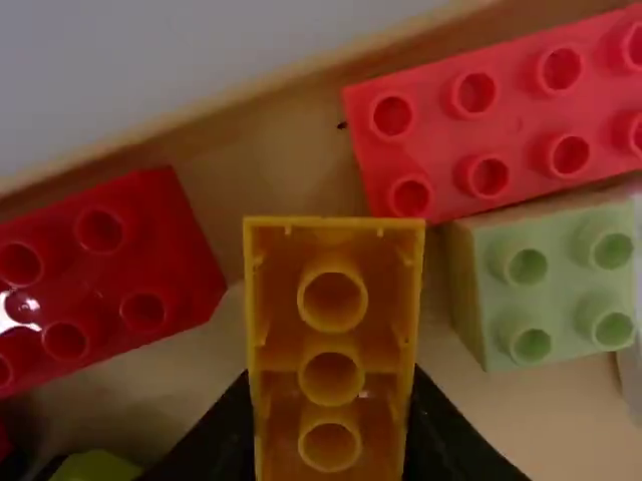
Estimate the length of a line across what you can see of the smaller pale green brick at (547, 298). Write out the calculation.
True span: about 3.4 cm
Opposite edges: (534, 202), (557, 361)
Span in pixels = sqrt((557 - 534)^2 + (361 - 202)^2) = 161 px
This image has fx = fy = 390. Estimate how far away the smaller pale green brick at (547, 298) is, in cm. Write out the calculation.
Distance = focal length * true span / span in pixels = 390 * 3.4 / 161 = 8.2 cm
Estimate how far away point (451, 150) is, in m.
0.08
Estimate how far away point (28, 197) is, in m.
0.08
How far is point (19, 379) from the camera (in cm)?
7.7
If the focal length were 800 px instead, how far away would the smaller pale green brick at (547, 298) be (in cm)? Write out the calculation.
Distance = focal length * true span / span in pixels = 800 * 3.4 / 161 = 16.9 cm
